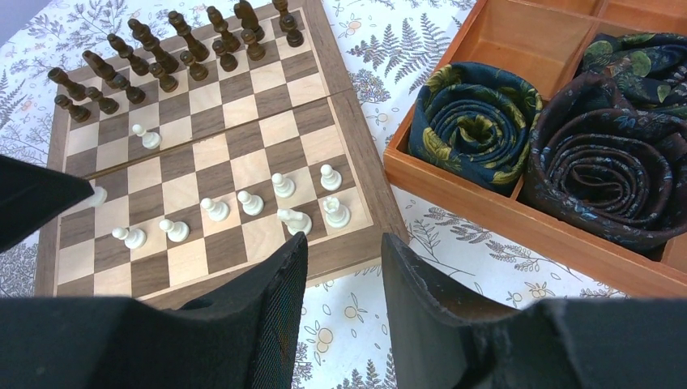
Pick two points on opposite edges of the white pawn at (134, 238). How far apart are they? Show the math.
Actual span ~ 2.3 cm
Endpoints: (115, 237), (145, 239)
Apparent span = sqrt((145 - 115)**2 + (239 - 237)**2) = 30 px
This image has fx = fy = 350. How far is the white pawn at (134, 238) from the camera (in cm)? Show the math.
Depth = focal length * actual span / apparent span = 350 * 2.3 / 30 = 26.8 cm
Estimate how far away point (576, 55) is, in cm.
26.9
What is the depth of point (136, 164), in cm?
30.4
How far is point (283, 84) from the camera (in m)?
0.313
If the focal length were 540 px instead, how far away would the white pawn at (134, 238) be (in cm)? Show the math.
Depth = focal length * actual span / apparent span = 540 * 2.3 / 30 = 41.4 cm
